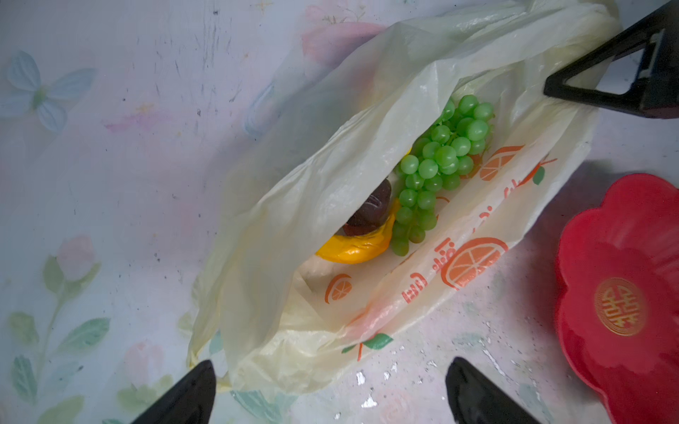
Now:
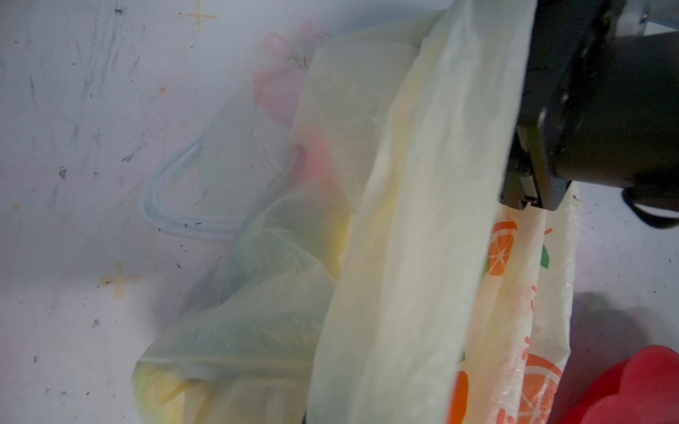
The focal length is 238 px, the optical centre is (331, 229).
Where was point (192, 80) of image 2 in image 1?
[263, 45]
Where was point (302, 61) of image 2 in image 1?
[332, 20]
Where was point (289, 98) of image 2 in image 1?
[326, 46]
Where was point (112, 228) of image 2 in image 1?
[230, 140]
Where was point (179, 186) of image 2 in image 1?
[264, 111]
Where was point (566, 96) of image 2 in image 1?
moved
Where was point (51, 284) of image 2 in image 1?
[201, 173]
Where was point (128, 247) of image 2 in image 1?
[240, 150]
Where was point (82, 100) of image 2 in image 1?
[204, 68]
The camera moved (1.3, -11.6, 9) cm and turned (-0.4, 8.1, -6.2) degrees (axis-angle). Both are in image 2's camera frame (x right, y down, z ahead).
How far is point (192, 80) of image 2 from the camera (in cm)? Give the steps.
Same point in image 1: (263, 45)
Lens distortion: small, but non-square pixels can throw off triangulation
Depth ≈ 20.1 cm
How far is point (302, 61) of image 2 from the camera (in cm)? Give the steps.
Same point in image 1: (332, 20)
Lens distortion: small, but non-square pixels can throw off triangulation
Depth ≈ 22.4 cm
